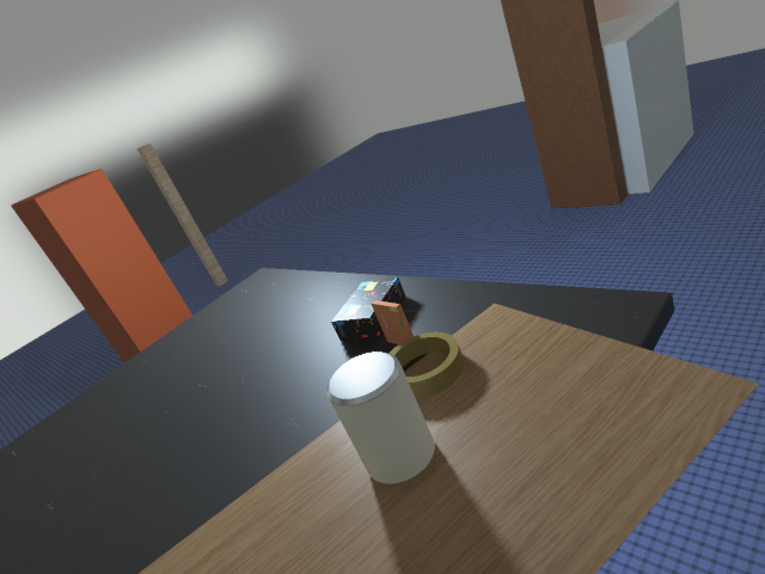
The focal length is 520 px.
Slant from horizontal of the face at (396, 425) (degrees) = 90
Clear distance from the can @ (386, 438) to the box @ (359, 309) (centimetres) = 20.6
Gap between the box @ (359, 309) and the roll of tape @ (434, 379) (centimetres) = 7.9
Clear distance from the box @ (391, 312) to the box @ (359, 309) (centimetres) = 2.1
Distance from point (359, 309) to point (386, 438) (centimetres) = 32.0
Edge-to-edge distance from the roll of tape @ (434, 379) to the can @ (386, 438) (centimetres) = 5.0
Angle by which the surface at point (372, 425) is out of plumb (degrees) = 0
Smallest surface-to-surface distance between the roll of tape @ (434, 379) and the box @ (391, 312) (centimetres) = 1.4
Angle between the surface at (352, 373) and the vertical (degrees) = 90
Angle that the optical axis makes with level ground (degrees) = 25
